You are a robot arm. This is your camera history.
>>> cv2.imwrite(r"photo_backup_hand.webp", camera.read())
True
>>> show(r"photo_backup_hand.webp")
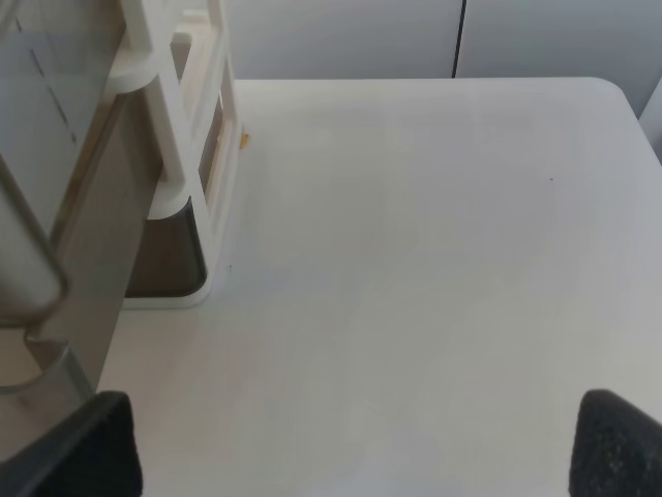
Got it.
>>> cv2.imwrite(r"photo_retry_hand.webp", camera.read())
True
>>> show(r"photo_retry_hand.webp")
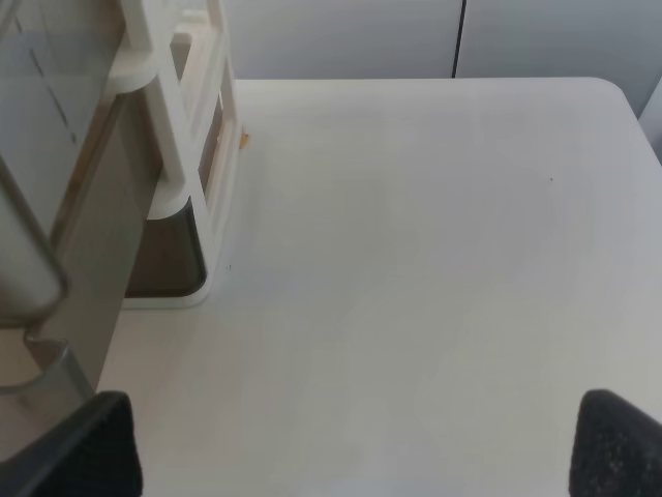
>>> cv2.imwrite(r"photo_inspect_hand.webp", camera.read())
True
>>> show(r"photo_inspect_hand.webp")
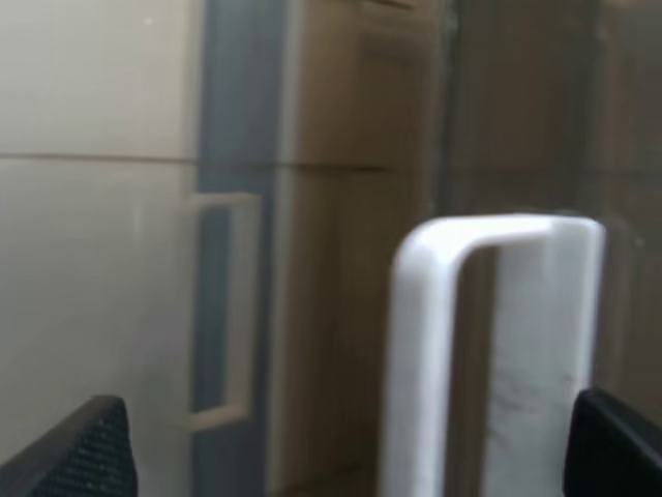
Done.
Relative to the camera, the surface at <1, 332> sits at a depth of two hundred eighteen millimetres.
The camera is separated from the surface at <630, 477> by ninety millimetres.
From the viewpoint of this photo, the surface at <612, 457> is ninety-five millimetres away.
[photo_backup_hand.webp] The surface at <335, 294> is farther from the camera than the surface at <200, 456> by eighty millimetres.
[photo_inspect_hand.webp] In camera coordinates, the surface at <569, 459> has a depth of one hundred eleven millimetres.
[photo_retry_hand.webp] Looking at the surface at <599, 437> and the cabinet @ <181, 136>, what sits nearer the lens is the surface at <599, 437>.
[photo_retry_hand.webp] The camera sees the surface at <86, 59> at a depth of two hundred ninety-four millimetres.
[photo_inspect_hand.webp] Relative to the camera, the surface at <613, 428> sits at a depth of ninety-nine millimetres.
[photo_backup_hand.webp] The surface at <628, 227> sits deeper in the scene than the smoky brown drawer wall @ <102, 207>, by two hundred fourteen millimetres.
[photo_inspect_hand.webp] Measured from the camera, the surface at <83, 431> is one hundred two millimetres away.
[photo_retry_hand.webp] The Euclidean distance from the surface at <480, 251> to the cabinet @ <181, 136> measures two hundred forty-six millimetres.
